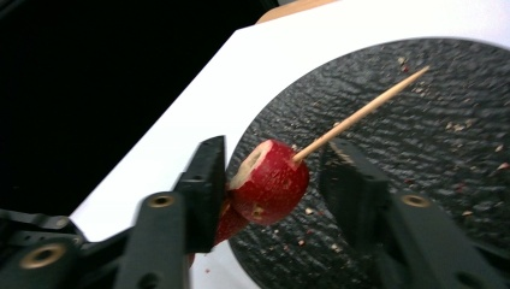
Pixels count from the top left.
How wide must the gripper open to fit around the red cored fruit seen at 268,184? Something like 1.0 inches.
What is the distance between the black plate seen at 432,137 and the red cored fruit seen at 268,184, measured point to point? My estimate is 4.8 inches.
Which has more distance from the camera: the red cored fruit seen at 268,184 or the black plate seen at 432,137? Probably the black plate.
